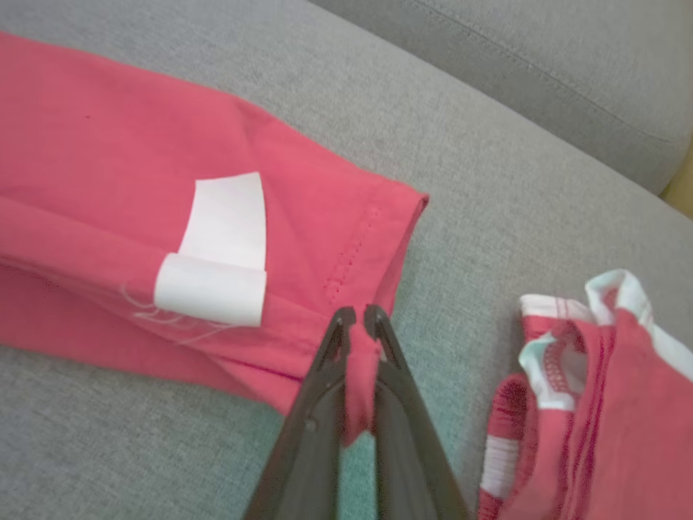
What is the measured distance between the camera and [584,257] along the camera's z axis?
18.8 centimetres

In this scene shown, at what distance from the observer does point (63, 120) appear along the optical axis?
0.13m

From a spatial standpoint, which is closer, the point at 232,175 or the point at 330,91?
the point at 232,175

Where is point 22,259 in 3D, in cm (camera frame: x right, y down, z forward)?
(-8.9, 0.0, 9.7)

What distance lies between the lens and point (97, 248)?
0.326 ft

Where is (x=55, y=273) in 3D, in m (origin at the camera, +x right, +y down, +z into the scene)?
(-0.080, 0.004, 0.097)

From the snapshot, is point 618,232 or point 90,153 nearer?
point 90,153

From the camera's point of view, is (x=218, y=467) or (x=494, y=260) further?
(x=494, y=260)

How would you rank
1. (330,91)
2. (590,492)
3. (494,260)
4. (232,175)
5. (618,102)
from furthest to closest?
(618,102) → (330,91) → (494,260) → (232,175) → (590,492)

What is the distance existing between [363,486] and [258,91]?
0.18m

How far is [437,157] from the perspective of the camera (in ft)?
0.63

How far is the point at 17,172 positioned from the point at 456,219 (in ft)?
0.56

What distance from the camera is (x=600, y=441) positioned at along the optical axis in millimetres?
89

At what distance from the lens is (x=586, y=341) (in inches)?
4.06

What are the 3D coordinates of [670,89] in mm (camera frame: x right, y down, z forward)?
(317, -168, 340)

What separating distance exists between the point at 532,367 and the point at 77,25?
0.810 feet

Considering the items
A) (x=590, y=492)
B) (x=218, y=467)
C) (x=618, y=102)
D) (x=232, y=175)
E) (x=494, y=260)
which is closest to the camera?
(x=590, y=492)

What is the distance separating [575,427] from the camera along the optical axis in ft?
0.31

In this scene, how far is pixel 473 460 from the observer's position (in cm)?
12.7

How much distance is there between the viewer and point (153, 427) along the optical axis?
0.358 ft

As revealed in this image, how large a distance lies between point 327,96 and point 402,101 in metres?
0.04

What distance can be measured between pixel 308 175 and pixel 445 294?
75 millimetres

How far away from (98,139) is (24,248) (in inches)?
2.05
